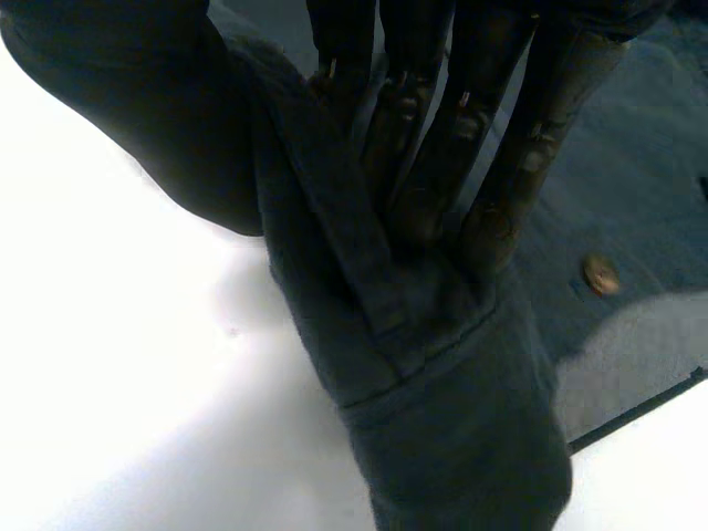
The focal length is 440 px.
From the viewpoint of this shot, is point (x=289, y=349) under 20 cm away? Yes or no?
yes
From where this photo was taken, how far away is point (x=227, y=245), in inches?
6.0 in
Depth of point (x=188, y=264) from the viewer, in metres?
0.147 m
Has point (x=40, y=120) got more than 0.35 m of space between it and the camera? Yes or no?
no
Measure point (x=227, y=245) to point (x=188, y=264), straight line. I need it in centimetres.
1.5 cm
